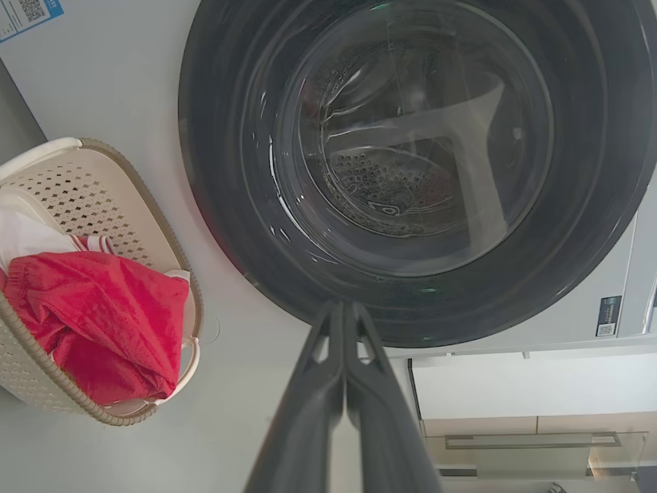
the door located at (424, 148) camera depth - 17 inches.
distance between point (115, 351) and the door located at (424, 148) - 15 inches.
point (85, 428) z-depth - 19 inches.
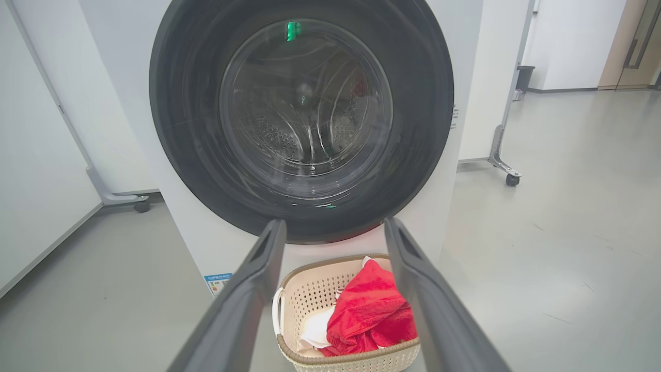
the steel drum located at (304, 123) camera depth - 18 inches.
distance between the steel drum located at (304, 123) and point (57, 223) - 35 inches.
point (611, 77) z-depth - 98 inches.
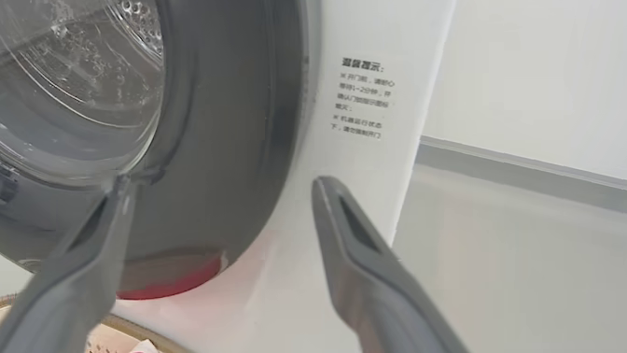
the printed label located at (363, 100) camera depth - 10 inches.
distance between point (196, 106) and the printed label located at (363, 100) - 4 inches.
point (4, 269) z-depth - 18 inches.
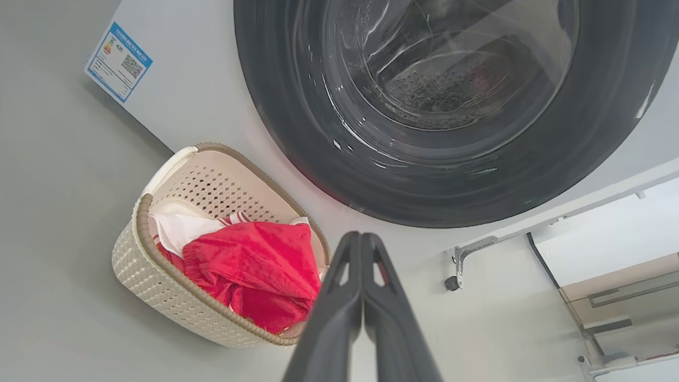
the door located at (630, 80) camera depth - 12 inches.
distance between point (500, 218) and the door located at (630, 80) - 8 inches.
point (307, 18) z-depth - 16 inches.
